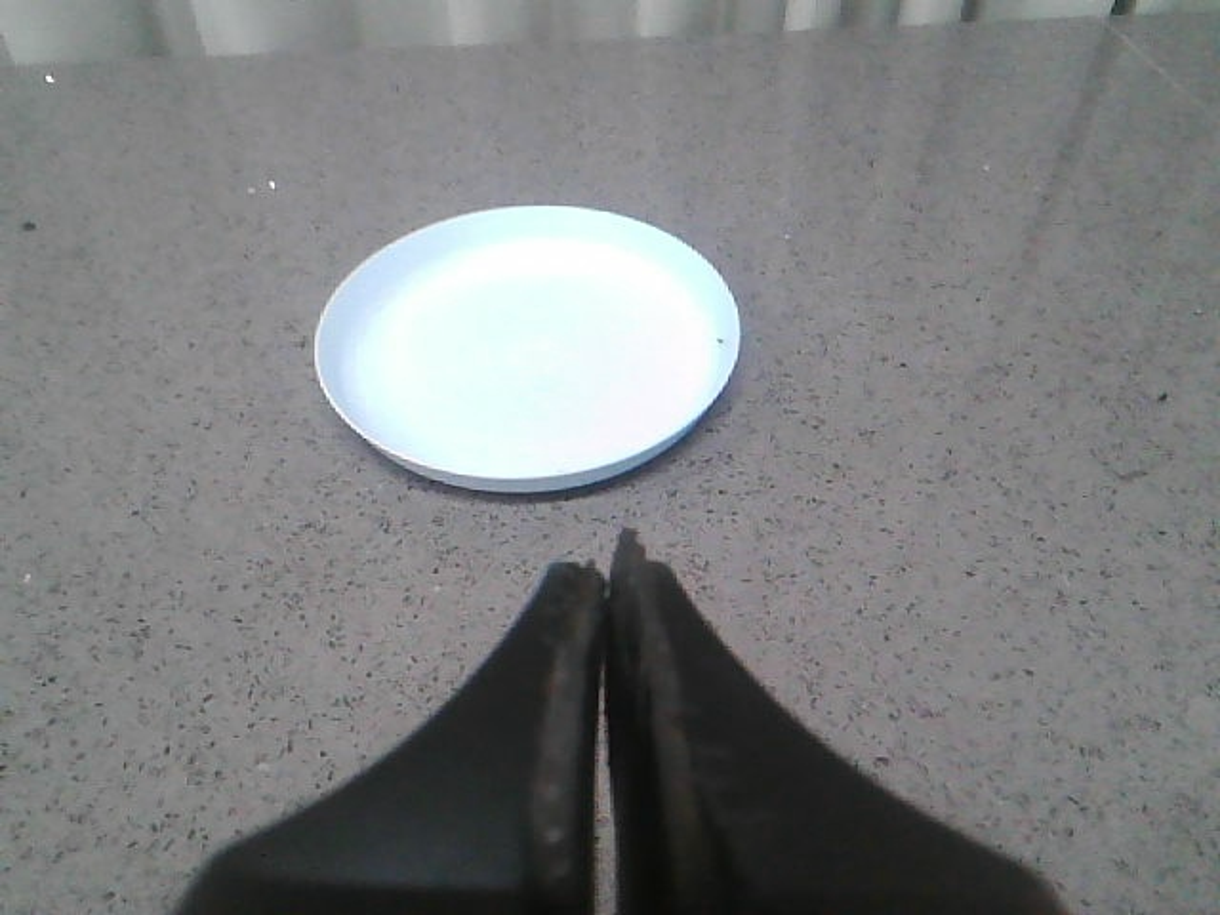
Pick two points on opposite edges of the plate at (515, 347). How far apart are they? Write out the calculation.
True size ≈ 17.9 cm
Edge pixels: (315, 348), (736, 348)
Apparent size = 736 - 315 = 421 px
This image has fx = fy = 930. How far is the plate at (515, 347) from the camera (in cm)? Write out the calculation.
Distance from the camera = focal length × true size / apparent size = 930 × 17.9 / 421 = 39.5 cm
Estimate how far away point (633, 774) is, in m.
0.091
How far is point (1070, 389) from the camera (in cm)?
39.8
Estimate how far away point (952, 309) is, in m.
0.438
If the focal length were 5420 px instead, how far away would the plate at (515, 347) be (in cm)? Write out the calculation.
Distance from the camera = focal length × true size / apparent size = 5420 × 17.9 / 421 = 230.4 cm
